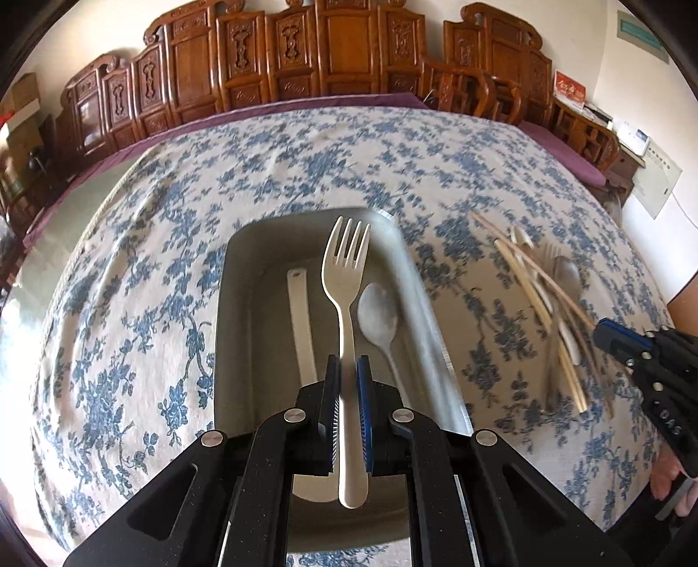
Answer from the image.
Q1. What's the camera depth reading for the point at (434, 398)? Roughly is fine. Answer in a sentence.
A1. The distance between the lens and the point at (434, 398) is 6 inches.

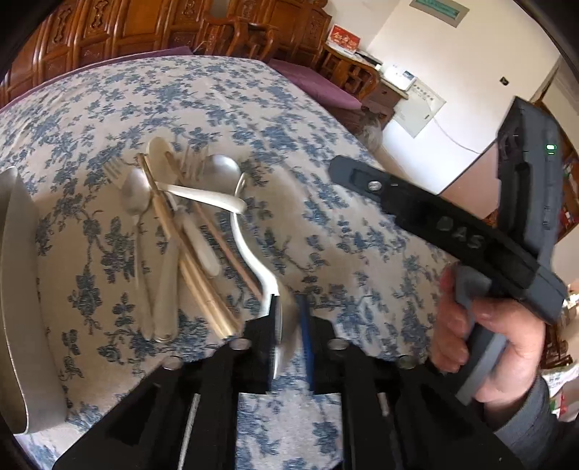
Q2. What's the camera depth reading for the point at (142, 276)? Roughly is fine. Answer in a sentence.
A2. The distance between the lens and the point at (142, 276) is 5 inches.

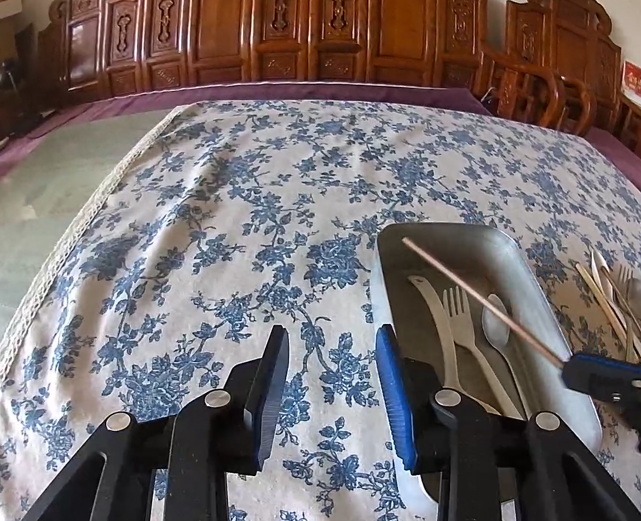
Q3. What's the camera depth reading for the point at (585, 125)? Roughly is fine. Answer in a sentence.
A3. The distance between the lens and the point at (585, 125) is 26 inches.

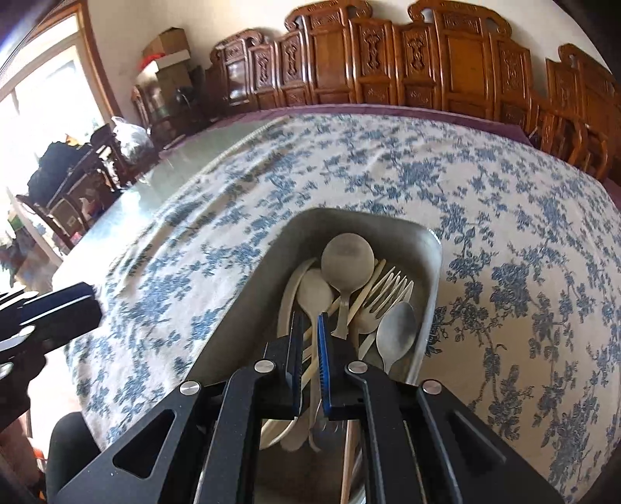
Q4. What's the camera depth reading for the point at (180, 124)? Roughly is fine. Answer in a sentence.
A4. The distance between the lens and the point at (180, 124) is 53 inches.

